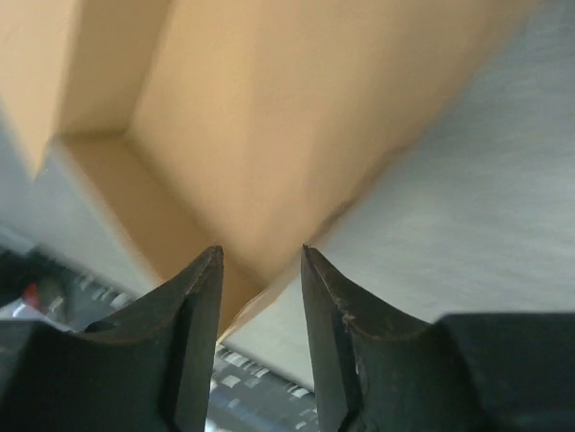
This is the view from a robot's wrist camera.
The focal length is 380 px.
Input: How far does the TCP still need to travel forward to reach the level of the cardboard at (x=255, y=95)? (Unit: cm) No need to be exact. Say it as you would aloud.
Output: twelve centimetres
